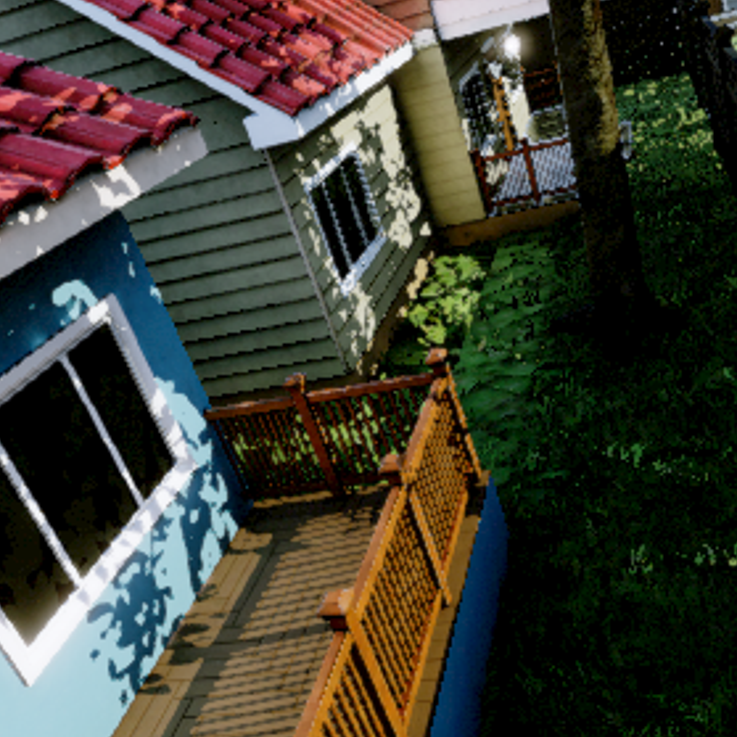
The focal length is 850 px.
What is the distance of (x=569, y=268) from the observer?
11377mm

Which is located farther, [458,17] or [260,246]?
[458,17]

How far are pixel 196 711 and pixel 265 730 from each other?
0.54 metres

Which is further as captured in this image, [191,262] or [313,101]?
[191,262]

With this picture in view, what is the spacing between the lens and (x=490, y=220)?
13719mm

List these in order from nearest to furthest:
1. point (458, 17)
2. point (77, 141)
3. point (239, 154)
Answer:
point (77, 141)
point (239, 154)
point (458, 17)

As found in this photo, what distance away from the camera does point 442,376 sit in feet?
19.3

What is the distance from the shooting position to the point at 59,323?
5.41 meters

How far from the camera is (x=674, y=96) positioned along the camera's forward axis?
749 inches

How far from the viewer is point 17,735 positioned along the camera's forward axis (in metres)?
4.65

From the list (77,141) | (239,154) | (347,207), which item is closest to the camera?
(77,141)

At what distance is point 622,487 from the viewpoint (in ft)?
22.4

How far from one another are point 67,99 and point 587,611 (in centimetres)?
481

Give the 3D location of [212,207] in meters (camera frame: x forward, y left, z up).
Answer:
(9.29, 1.59, 1.72)

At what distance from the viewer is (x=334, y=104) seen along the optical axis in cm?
935

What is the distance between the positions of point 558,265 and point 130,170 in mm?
7499

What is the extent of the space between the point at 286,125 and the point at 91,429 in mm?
3997

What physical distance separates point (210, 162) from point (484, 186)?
18.9ft

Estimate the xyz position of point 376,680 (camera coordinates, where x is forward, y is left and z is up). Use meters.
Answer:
(4.06, -0.06, -1.48)

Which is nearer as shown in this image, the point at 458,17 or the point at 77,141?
the point at 77,141

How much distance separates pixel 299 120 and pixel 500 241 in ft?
19.0

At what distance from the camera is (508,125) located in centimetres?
1720

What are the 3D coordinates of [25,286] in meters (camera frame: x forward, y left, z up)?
(5.21, 1.94, 0.48)
